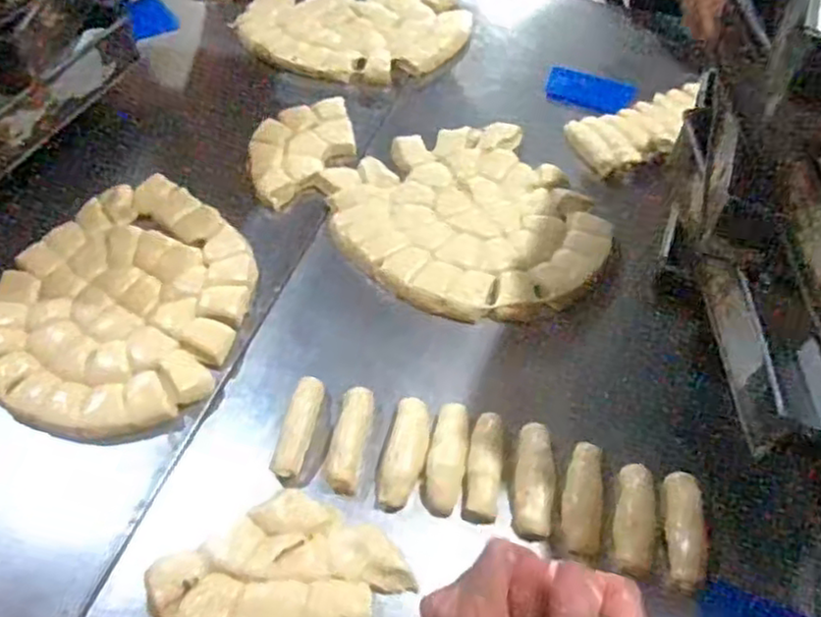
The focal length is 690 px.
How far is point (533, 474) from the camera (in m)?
0.629
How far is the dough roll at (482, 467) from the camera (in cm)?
65.1
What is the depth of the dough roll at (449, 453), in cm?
65.5
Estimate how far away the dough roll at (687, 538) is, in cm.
61.4
